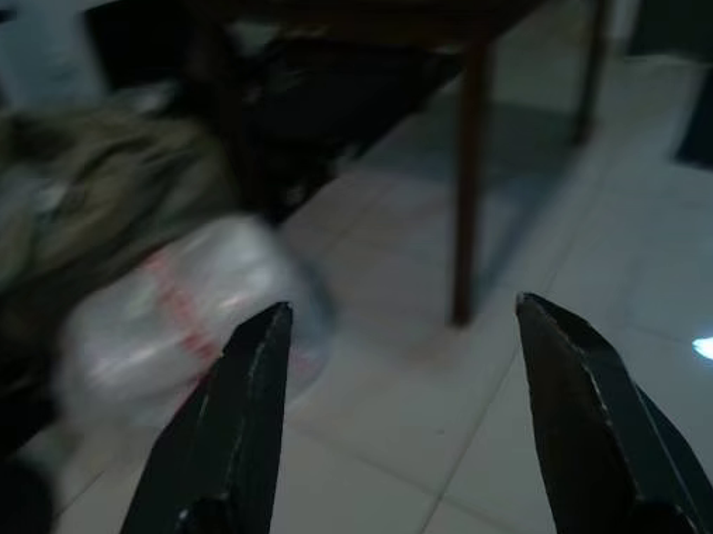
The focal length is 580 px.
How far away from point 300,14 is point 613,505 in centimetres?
101.5

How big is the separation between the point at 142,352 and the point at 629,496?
100.3cm

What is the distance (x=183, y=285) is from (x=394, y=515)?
0.53 m

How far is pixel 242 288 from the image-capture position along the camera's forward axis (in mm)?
1014

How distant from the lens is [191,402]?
3.22 inches

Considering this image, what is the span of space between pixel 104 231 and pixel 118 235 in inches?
1.05

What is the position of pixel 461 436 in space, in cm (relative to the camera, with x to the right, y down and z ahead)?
(18.5, 29.6, 101.9)

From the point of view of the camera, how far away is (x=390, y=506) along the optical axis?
0.94 metres

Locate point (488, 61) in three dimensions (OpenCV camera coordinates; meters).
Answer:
(0.208, -0.323, 0.891)

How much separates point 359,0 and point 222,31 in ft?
1.15

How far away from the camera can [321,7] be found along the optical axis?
944mm

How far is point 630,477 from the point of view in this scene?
7.1cm

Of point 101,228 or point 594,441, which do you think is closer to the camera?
point 594,441

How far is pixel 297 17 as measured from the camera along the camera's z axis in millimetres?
976

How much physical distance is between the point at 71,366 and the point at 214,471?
1.08 metres

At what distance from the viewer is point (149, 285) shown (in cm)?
107.9

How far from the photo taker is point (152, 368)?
97.8 cm

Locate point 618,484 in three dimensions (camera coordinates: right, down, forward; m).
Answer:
(0.033, 0.027, 0.073)

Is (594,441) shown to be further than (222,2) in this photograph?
No

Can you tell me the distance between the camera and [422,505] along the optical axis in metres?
0.94
